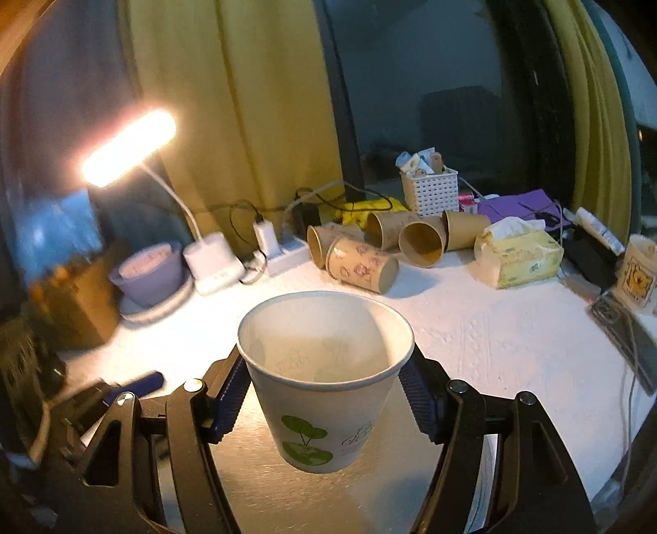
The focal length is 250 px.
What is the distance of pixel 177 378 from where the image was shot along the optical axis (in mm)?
260

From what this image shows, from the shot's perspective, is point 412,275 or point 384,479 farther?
point 412,275

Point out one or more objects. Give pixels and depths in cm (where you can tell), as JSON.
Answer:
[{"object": "white paper cup", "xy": [325, 382]}, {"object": "tissue pack", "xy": [518, 255], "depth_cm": 25.9}, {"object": "round metal disc", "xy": [263, 493]}, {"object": "purple bowl", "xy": [150, 276], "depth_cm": 36.1}, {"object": "power strip", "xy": [283, 251], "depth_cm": 46.8}, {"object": "white basket", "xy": [431, 191], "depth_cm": 42.7}]

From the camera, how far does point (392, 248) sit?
0.43 meters

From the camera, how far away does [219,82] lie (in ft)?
1.15

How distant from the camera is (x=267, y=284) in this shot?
0.43 metres

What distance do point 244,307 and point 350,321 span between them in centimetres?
29.0

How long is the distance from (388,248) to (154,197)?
0.46 meters

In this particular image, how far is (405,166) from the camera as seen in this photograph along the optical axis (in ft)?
1.44

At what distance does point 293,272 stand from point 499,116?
3.136ft

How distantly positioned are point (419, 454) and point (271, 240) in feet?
1.31

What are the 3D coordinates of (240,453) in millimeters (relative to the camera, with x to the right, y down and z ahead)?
(-76, 165, 172)

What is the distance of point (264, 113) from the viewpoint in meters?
0.38

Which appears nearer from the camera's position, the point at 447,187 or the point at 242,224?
the point at 447,187

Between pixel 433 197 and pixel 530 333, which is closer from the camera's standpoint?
pixel 530 333

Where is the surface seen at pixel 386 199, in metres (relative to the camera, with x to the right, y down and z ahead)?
(0.120, -0.137, 0.476)

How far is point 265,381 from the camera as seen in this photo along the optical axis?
0.08 metres

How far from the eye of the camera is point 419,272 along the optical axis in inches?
14.42
